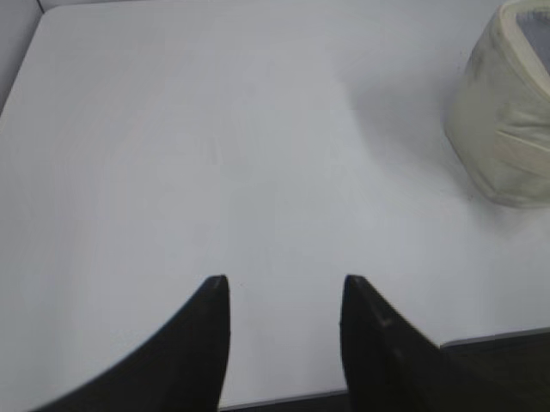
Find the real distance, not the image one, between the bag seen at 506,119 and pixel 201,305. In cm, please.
34.0

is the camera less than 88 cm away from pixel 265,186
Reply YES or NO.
YES

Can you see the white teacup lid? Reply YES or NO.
NO

